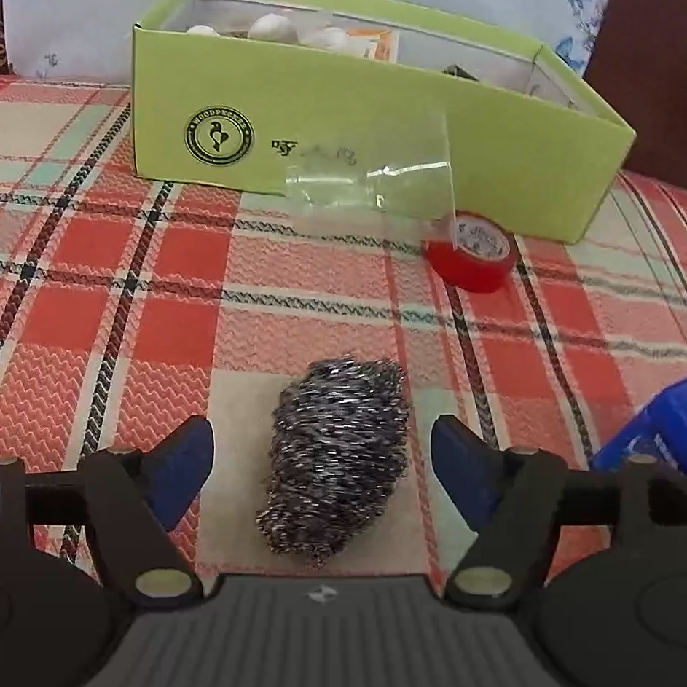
From where the picture was taken, the tape roll @ 481,256 is about 266 mm away.
From where the picture was taken, the green box @ 533,163 is about 280 mm away.
The span of the tape roll @ 481,256 from edge to edge is 39 mm.
